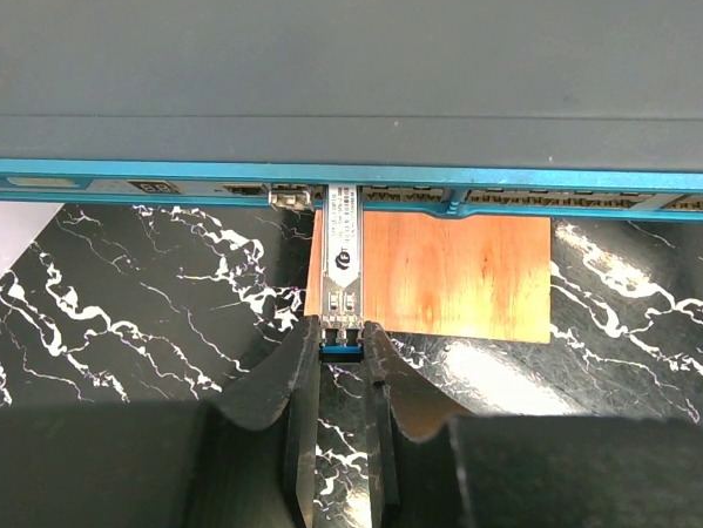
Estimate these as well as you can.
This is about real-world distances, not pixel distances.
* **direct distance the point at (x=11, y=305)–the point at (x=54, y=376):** 9.2 cm
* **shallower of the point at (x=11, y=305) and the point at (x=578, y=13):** The point at (x=578, y=13)
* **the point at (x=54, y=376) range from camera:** 44.6 cm
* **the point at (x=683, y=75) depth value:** 13.4 cm
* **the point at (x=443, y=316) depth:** 41.3 cm
